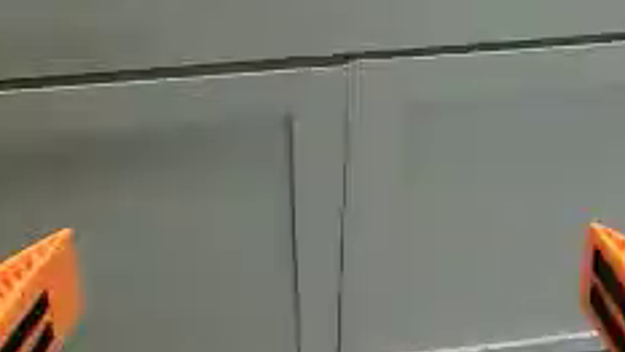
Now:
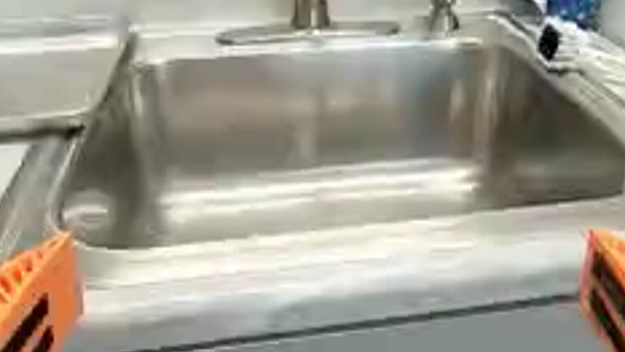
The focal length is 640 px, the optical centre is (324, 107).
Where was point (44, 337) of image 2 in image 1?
on the gripper
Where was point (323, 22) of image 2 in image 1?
out of view
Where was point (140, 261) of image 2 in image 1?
out of view
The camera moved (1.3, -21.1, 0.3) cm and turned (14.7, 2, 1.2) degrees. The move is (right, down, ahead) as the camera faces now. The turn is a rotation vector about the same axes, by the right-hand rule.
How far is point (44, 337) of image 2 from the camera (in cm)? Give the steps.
Match in image 1: it moves with the camera, so can't triangulate
Estimated depth: about 16.1 cm
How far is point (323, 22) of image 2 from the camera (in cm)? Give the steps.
Match in image 1: out of view, so can't triangulate
Estimated depth: about 89.2 cm
